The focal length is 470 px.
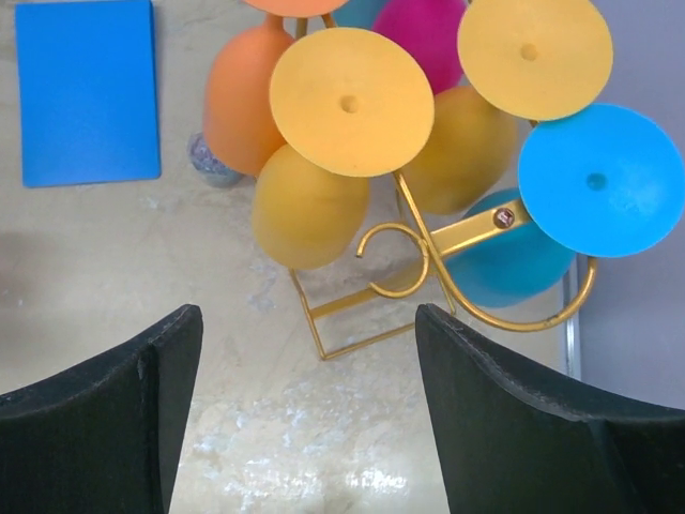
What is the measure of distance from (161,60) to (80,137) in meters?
0.137

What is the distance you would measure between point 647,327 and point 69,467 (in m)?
0.573

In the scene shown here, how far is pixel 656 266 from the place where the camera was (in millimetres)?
499

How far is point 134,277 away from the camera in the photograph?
51.7cm

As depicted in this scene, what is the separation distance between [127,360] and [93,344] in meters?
0.476

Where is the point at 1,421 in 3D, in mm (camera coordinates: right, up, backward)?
(-40, -19, -51)

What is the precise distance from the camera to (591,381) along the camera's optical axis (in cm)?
58.1

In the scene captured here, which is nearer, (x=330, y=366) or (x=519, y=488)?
(x=519, y=488)

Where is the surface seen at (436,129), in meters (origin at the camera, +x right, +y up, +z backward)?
(0.061, 0.084, -0.311)

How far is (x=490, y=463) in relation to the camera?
90 millimetres

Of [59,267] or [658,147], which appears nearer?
[658,147]

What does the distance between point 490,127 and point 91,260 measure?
0.448 m

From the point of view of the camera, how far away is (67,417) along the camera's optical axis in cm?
6.5

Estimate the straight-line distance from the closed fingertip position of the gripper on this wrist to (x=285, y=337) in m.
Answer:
0.386

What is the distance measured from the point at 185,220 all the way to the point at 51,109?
0.683ft

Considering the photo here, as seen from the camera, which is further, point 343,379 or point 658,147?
point 343,379

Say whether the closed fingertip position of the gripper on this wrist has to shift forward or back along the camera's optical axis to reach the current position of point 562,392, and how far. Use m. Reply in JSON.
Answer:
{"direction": "back", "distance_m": 0.070}

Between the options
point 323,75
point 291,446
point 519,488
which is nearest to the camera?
point 519,488

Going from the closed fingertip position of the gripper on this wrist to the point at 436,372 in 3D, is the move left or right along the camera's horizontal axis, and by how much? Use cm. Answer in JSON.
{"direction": "right", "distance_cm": 3.6}

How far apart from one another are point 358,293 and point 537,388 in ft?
1.336

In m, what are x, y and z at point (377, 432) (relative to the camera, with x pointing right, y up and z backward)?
(0.038, -0.195, -0.518)

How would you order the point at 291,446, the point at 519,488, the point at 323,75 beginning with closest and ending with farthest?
the point at 519,488
the point at 323,75
the point at 291,446

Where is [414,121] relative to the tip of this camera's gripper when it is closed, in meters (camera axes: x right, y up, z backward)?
(0.043, 0.078, -0.062)

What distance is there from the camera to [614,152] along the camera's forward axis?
8.79 inches

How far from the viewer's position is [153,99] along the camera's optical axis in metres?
0.544

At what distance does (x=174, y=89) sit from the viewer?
55.9cm

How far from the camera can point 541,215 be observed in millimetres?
215
